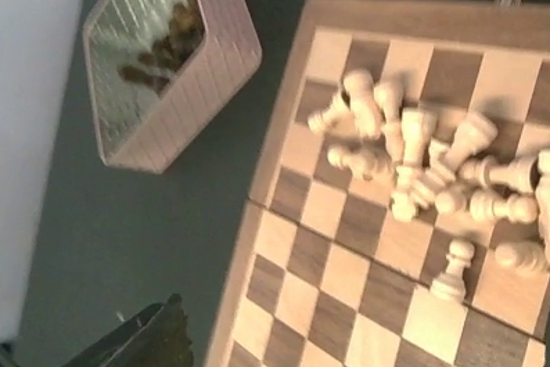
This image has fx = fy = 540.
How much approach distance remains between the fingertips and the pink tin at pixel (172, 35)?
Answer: ~40.3cm
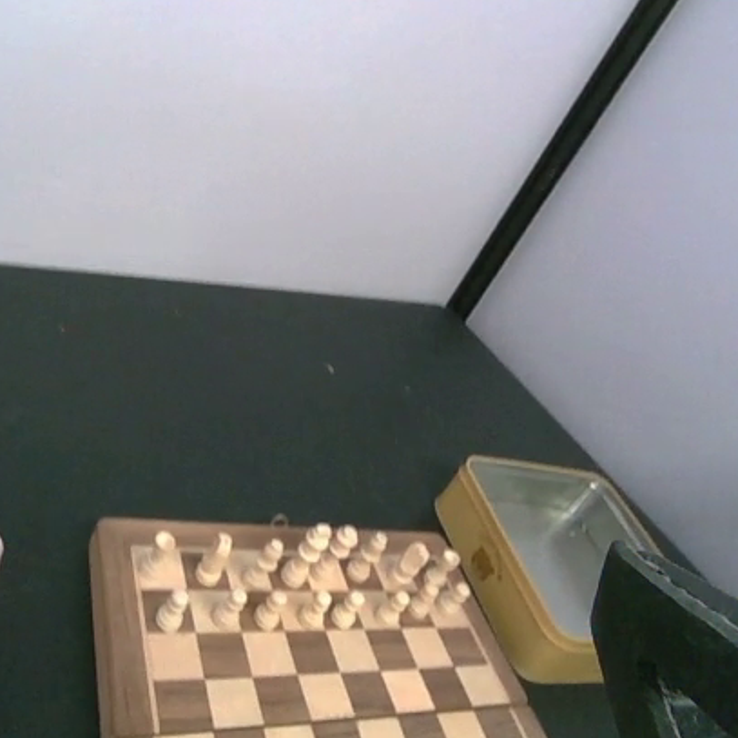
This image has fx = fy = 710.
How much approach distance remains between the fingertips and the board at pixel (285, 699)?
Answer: ~21.3cm
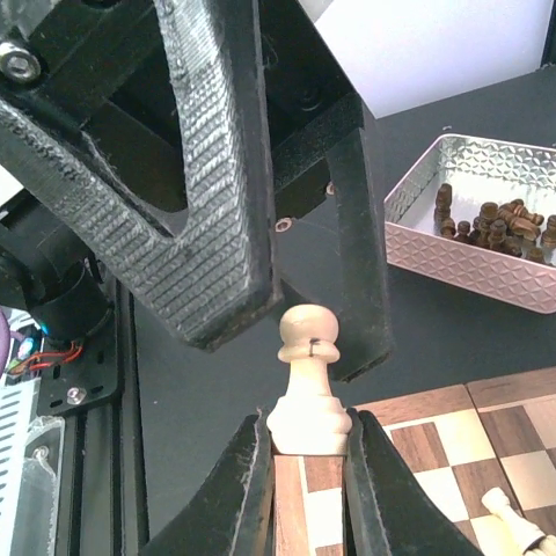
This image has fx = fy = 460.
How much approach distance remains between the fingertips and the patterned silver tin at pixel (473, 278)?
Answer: ~28.5cm
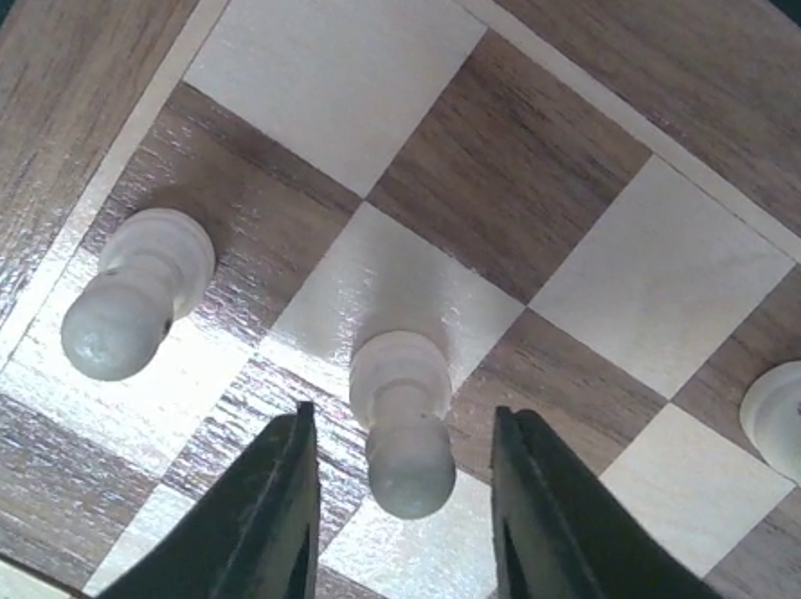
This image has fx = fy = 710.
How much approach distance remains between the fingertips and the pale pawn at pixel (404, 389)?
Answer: ~0.7cm
